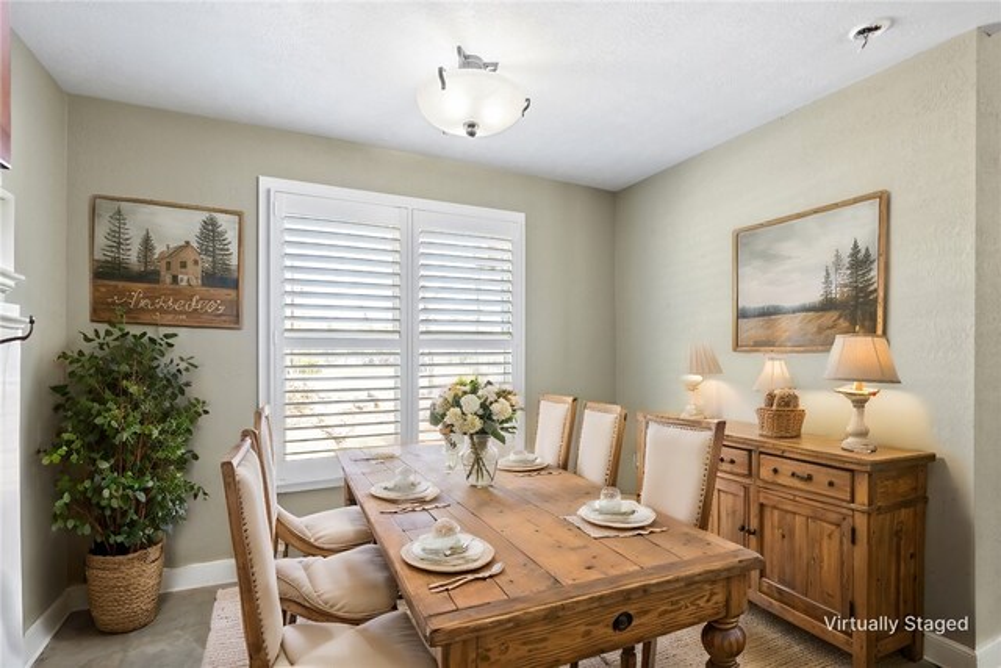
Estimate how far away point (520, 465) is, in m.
2.587
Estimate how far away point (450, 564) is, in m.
1.449
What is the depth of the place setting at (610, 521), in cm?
177.9
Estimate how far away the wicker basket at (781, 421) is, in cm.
266.6
